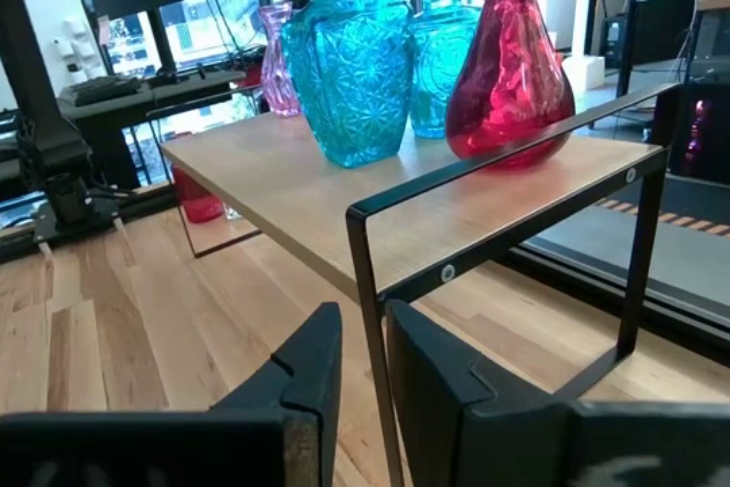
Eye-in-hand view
Q: Suppose the ribbed pink vase at <279, 89> and the large teal-blue vase at <348, 41> traded spots. Would the ribbed pink vase at <279, 89> then be farther from the camera than the large teal-blue vase at <348, 41>?
A: no
Q: From the camera's view, can you rule out the large teal-blue vase at <348, 41> being to the right of the red vase at <513, 96>?
A: yes
Q: Which direction would be a mistaken instruction for sliding from the red vase at <513, 96> over to the large teal-blue vase at <348, 41> in this image, right or left?
A: right
